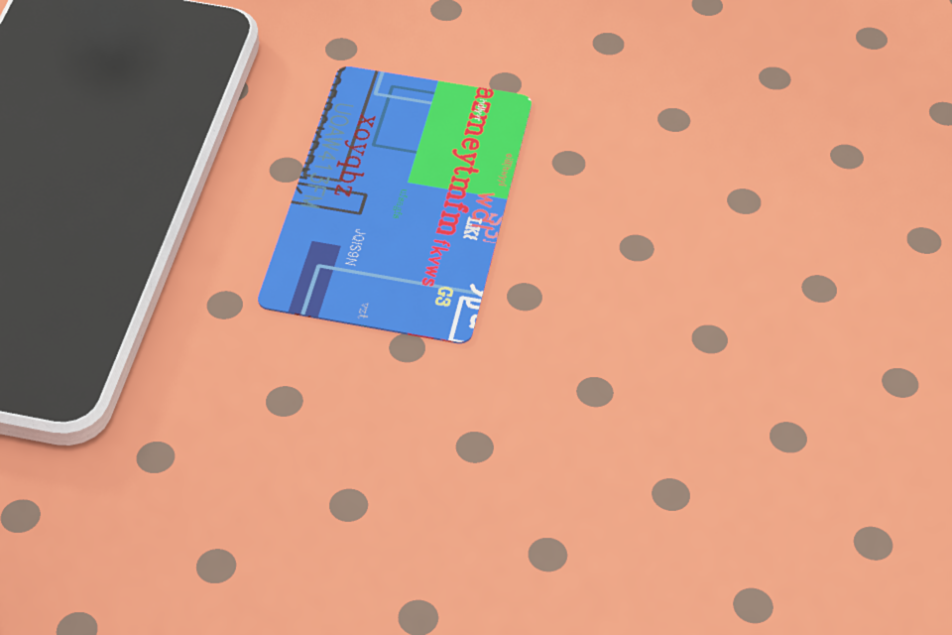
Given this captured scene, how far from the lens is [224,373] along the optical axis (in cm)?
45.8

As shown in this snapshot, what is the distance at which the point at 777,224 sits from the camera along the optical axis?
0.491 m

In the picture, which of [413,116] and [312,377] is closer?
[312,377]

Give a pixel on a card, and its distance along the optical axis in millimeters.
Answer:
(399,205), 491 millimeters

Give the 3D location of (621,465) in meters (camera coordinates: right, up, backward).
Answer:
(0.034, -0.034, -0.444)

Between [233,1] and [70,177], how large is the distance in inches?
3.26

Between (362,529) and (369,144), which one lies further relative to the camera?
(369,144)

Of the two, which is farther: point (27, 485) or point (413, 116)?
point (413, 116)

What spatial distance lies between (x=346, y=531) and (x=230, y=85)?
13.7cm

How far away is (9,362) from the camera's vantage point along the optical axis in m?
0.448

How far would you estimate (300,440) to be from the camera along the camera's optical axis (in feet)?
1.464

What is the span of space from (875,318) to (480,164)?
0.109 meters

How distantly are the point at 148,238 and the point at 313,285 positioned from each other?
0.042 meters

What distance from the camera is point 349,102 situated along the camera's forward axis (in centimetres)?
51.3

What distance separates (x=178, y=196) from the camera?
0.481 m

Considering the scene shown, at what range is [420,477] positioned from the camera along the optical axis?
44.1 centimetres

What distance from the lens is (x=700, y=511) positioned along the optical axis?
1.434ft

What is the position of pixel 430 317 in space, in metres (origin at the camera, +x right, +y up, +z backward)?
(-0.011, 0.000, -0.468)
